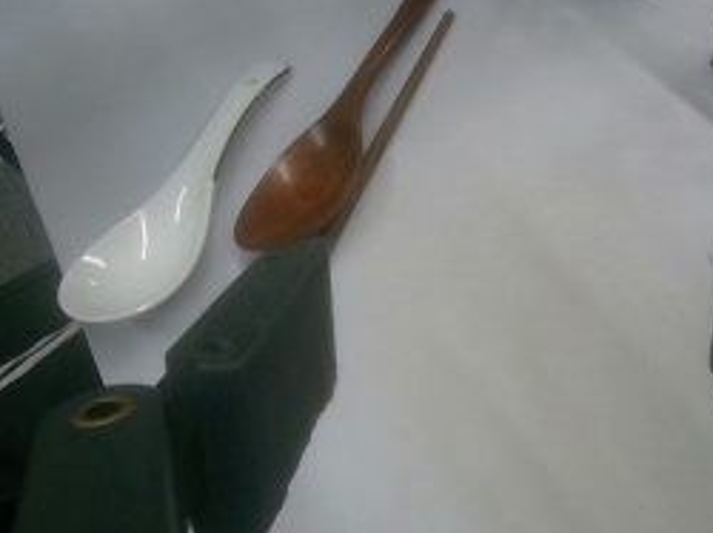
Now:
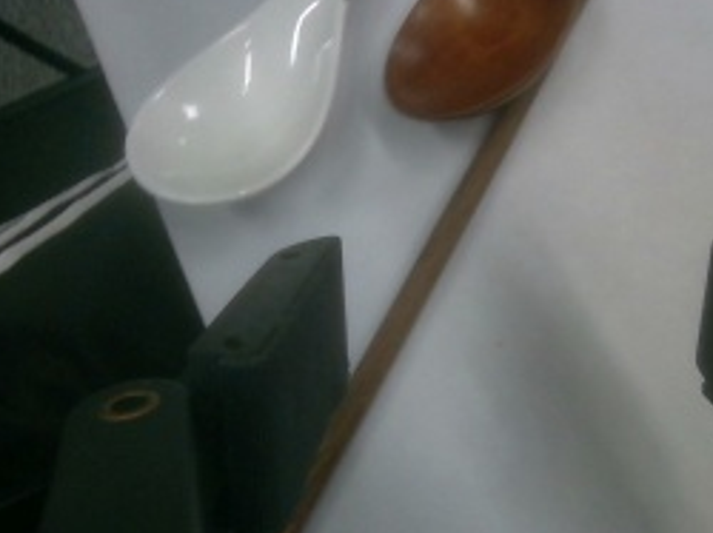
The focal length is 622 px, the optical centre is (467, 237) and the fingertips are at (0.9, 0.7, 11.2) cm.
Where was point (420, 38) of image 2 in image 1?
[262, 201]
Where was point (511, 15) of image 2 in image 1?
[327, 179]
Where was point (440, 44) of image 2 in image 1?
[277, 203]
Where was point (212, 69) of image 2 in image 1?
[120, 236]
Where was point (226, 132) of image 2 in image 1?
[129, 274]
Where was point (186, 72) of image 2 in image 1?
[103, 241]
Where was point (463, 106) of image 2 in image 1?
[287, 240]
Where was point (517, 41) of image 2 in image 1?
[329, 194]
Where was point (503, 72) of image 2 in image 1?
[315, 216]
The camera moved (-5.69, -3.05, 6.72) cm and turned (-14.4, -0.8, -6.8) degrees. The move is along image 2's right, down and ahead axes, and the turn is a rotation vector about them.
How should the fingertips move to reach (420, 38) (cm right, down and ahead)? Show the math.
Same point in image 1: (262, 201)
Lens distortion: small
With the camera's turn undone = (262, 201) rotated by (14.4, 0.8, 6.8) degrees = (277, 14)
Disparity in x = 277 - 420 = -143 px
Pixels from centre = 277 - 467 = -190 px
Depth = (focal length * move right - pixels from centre * move ahead) / disparity = (622 * (-5.69) - (-190) * 6.72) / (-143) = (-3539.18 - (-1276.8)) / (-143) = -2262.38 / (-143) = 15.8 cm
Right of the camera = (x - centre x) * depth / focal length = (420 - 467) * 15.8 / 622 = -1.2 cm
Down from the camera = (y - centre y) * depth / focal length = (38 - 237) * 15.8 / 622 = -5.1 cm
Offset = (right, down, depth) - fingertips = (-1.2, -5.1, 15.8) - (0.9, 0.7, 11.2) = (-2.1, -5.8, 4.6) cm
Between the fingers? no
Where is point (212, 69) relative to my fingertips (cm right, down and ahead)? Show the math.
Same point in image 1: (120, 236)
Lens distortion: small
With the camera's turn undone = (120, 236) rotated by (14.4, 0.8, 6.8) degrees = (129, 34)
Disparity in x = 129 - 212 = -83 px
Pixels from centre = 129 - 467 = -338 px
Depth = (focal length * move right - pixels from centre * move ahead) / disparity = (622 * (-5.69) - (-338) * 6.72) / (-83) = (-3539.18 - (-2271.36)) / (-83) = -1267.82 / (-83) = 15.3 cm
Right of the camera = (x - centre x) * depth / focal length = (212 - 467) * 15.3 / 622 = -6.3 cm
Down from the camera = (y - centre y) * depth / focal length = (69 - 237) * 15.3 / 622 = -4.1 cm
Offset = (right, down, depth) - fingertips = (-6.3, -4.1, 15.3) - (0.9, 0.7, 11.2) = (-7.2, -4.8, 4.1) cm
Between the fingers? no
